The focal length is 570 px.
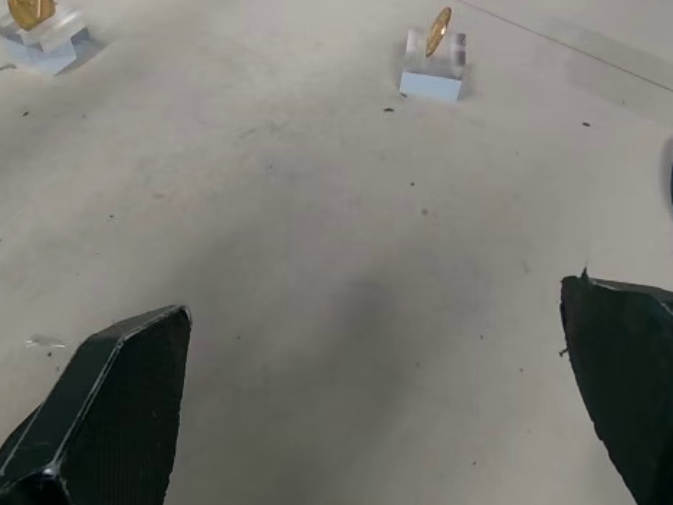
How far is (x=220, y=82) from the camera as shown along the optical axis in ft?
0.903

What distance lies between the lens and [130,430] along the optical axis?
7.2cm

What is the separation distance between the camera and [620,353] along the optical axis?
82 millimetres

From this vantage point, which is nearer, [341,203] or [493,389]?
[493,389]

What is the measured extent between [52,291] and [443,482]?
14.4 cm

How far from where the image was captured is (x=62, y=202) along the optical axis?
0.712ft

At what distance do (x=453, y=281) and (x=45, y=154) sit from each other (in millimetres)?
174

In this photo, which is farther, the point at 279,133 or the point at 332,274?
the point at 279,133

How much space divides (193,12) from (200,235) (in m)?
0.159

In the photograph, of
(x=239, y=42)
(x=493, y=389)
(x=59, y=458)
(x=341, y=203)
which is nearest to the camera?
(x=59, y=458)

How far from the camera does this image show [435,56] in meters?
0.295

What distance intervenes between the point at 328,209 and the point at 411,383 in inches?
3.24

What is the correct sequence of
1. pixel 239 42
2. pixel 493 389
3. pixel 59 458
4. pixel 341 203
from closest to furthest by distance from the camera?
1. pixel 59 458
2. pixel 493 389
3. pixel 341 203
4. pixel 239 42

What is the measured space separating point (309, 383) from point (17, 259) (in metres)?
0.115

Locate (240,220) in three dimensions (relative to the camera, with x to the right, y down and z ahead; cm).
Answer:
(-3.8, -1.2, 22.2)

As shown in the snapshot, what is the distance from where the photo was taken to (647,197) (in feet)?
0.864

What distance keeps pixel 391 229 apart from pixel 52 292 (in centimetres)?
12.8

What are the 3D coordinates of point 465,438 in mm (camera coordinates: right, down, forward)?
(40, 57, 172)

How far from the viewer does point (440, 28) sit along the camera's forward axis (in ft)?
0.947

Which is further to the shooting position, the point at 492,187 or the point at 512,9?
the point at 512,9

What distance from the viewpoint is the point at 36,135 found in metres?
0.237

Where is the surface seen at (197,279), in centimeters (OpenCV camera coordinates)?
(-5.0, 1.0, 20.1)

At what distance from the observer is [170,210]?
220 millimetres
